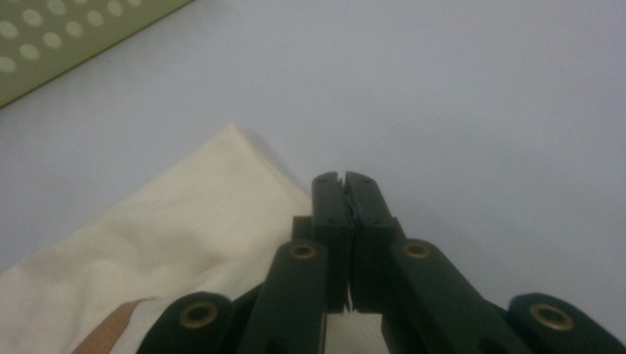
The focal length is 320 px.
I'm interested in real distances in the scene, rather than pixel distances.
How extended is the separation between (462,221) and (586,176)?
63 mm

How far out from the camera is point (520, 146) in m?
0.16

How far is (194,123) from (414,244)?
0.15 m

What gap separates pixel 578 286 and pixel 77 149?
0.829ft

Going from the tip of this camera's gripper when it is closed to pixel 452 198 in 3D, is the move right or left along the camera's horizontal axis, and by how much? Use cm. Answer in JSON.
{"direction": "right", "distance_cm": 5.5}

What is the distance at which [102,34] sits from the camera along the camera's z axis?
0.737 feet

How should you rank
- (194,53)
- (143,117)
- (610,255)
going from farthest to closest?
1. (194,53)
2. (143,117)
3. (610,255)

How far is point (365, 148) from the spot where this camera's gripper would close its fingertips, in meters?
0.06

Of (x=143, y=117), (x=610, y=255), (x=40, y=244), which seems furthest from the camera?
(x=143, y=117)

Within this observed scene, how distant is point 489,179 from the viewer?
0.490 ft

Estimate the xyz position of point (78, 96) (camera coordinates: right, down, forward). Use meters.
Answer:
(-0.154, -0.054, 0.209)

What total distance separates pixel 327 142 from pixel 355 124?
0.02 m

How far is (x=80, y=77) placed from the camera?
0.720 ft

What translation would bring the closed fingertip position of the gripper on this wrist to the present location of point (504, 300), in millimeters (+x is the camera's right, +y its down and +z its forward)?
(64, 38, 9)

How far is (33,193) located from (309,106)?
0.16m

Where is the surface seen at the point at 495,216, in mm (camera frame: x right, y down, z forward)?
(80, 16, 140)

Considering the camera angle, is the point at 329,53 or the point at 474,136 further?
the point at 329,53

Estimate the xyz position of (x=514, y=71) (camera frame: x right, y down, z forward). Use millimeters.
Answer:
(117, -62, 184)

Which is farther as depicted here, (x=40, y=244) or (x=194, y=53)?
(x=194, y=53)

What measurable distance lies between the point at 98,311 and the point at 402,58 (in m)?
0.20

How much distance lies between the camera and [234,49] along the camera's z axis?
8.67 inches

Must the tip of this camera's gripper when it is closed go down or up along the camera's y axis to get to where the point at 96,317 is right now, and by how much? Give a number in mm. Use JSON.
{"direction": "down", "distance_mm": 39}

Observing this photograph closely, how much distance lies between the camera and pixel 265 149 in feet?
0.56

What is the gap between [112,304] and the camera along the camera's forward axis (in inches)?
4.41

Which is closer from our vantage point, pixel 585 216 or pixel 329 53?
pixel 585 216

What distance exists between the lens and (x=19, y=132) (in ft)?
0.65

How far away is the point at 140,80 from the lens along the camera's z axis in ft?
0.69
